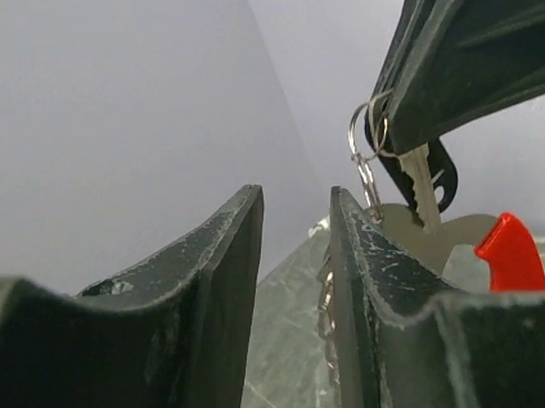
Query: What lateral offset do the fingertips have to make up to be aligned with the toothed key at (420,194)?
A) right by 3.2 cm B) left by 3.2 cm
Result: A)
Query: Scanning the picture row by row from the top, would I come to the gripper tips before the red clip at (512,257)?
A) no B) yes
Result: B)
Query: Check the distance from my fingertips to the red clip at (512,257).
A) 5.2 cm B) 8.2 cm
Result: B)
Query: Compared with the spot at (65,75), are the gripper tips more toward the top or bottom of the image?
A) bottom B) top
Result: A)
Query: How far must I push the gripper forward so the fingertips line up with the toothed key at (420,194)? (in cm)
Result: 1.0 cm
